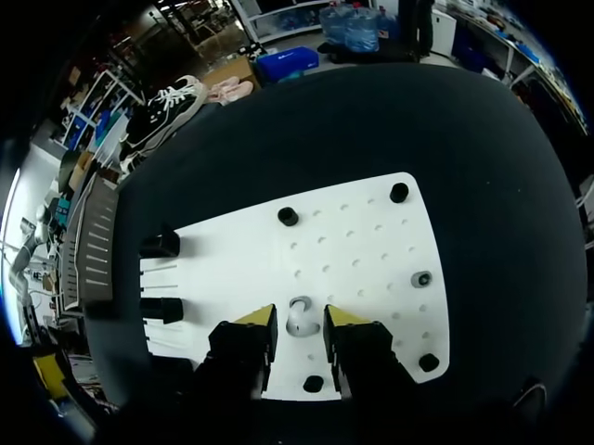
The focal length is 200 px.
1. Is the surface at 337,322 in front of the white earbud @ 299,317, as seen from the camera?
yes
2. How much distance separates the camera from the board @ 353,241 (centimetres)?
12.8 centimetres
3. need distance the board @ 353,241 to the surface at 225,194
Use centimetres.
12.5 centimetres
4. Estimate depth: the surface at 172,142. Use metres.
0.239 metres
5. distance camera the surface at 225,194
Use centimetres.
17.5 centimetres
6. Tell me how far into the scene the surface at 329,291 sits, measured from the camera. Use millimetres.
124 millimetres
